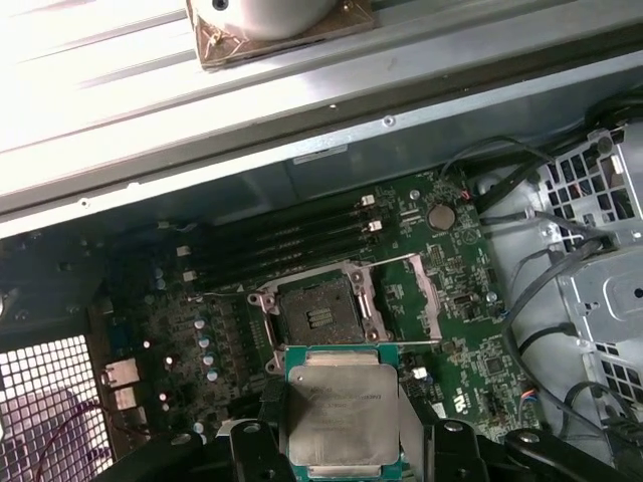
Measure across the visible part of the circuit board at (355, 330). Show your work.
True span ~ 28.3 cm
Opposite edges: (147, 380), (499, 297)
Span in the image = sqrt((499 - 147)**2 + (380 - 297)**2) = 362 px
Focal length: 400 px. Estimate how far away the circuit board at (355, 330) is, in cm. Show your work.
Distance from the camera = focal length * true span / span in the image = 400 * 28.3 / 362 = 31.3 cm
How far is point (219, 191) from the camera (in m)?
0.243
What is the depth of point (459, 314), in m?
0.313
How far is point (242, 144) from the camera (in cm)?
17.2
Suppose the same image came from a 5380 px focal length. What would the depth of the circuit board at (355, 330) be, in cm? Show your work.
Distance from the camera = focal length * true span / span in the image = 5380 * 28.3 / 362 = 420.6 cm
